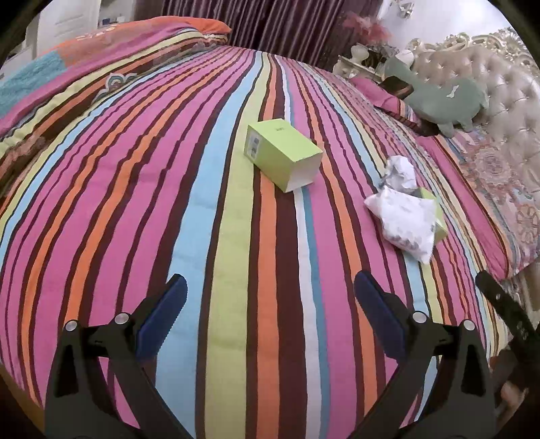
How long is it, the long green box at x=282, y=156?
a: 16in b: 4in c: 32in d: 8in
b
How do the crumpled paper at x=400, y=172 and the long green box at x=282, y=156 compare, which is closer to the camera?
a: the long green box b: the crumpled paper
a
Estimate, in the real 3D scene, the distance from the long green box at x=282, y=156 to the white printed bag at x=405, y=223.
a: 7in b: 4in c: 3in
a
How much distance separates the camera from the white printed bag at x=405, y=223?
a: 36in b: 18in c: 9in d: 73in
c
